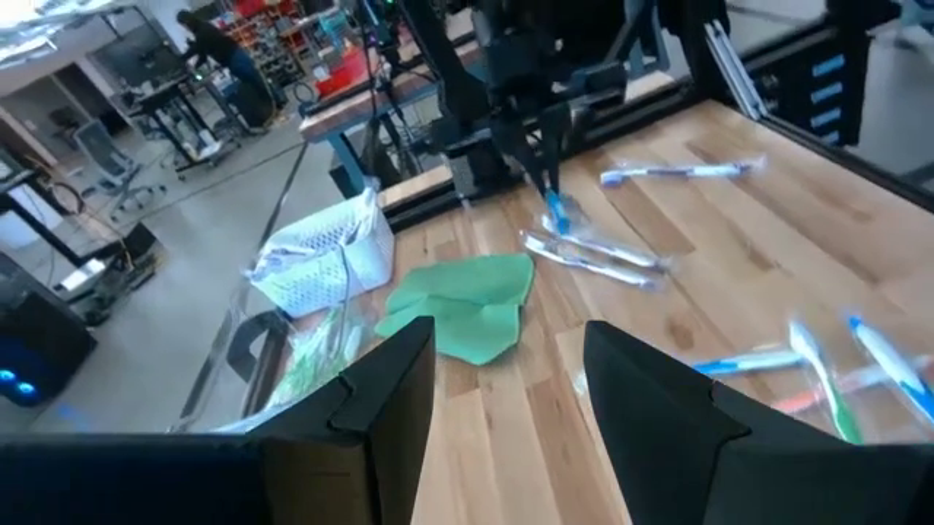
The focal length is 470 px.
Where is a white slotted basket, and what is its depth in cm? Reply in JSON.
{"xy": [307, 289], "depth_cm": 66.6}
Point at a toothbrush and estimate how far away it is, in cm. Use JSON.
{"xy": [803, 341], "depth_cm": 36.2}
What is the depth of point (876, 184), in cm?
47.5
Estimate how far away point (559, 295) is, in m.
0.53
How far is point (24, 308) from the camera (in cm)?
266.4
